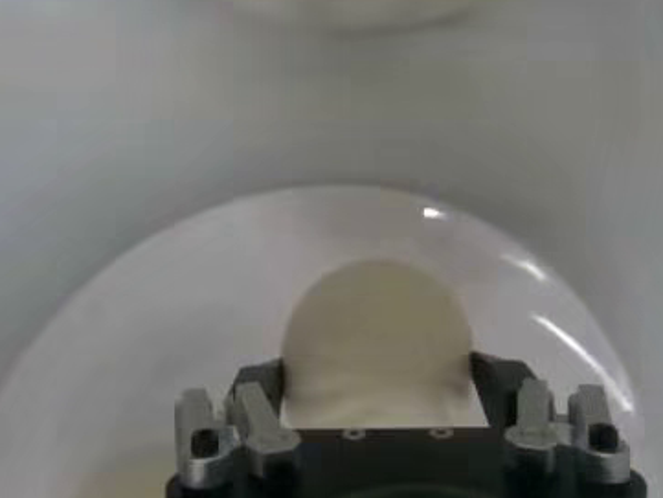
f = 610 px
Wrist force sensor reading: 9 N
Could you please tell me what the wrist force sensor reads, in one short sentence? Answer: The wrist force sensor reads 9 N.
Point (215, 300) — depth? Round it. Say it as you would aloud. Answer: Twenty-seven centimetres.
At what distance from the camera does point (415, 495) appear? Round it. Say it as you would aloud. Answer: Fourteen centimetres.
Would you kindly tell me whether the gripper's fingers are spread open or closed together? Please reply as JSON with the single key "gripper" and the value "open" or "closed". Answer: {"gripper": "open"}
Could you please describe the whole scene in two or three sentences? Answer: A black and grey gripper is seen from above, with a rounded, pale beige item between its fingers. Below it is a shiny, whitish round plate, with part of another beige shape at the lower left. A further pale, rounded object is partly visible at the top edge of the slightly blurry photo.
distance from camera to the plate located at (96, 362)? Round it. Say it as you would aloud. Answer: Twenty-six centimetres.
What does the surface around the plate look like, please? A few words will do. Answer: A plain, light grey surface
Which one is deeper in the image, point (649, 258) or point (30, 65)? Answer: Point (649, 258).
